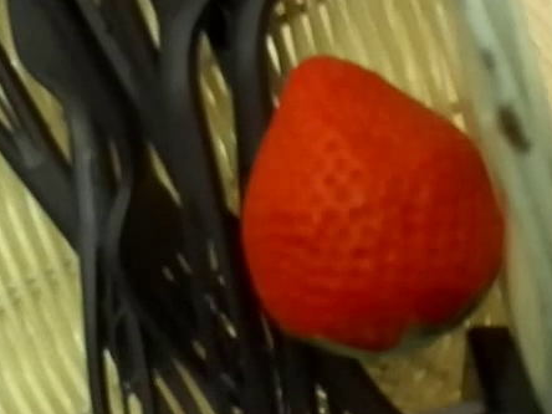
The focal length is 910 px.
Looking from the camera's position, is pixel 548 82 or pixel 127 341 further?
pixel 548 82

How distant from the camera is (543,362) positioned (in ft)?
0.401

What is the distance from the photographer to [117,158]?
19.4cm

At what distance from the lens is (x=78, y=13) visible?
0.630 ft

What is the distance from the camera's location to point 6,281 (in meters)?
0.231

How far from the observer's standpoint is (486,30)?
0.364 ft

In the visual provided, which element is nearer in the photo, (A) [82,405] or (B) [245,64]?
(B) [245,64]

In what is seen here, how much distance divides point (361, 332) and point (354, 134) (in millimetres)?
34

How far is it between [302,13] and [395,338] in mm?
72

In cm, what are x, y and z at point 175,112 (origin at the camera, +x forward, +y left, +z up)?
(18.8, 1.9, 1.8)

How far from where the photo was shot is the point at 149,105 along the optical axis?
0.624ft

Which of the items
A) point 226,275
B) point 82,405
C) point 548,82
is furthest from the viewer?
point 548,82

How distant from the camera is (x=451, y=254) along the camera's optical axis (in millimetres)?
152

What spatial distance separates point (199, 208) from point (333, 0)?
0.049 m

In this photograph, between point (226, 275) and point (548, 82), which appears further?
point (548, 82)

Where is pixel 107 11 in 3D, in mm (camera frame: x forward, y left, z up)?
(190, 33, 38)

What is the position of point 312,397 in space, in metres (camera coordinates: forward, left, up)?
(0.191, -0.008, -0.040)

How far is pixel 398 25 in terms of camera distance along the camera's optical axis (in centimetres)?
17.9

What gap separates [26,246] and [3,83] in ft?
0.139

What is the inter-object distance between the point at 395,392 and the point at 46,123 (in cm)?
9.7

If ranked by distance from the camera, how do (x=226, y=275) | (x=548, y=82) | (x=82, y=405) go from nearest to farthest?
(x=226, y=275), (x=82, y=405), (x=548, y=82)

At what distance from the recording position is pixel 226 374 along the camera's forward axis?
0.193 metres

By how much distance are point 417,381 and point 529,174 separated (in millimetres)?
86
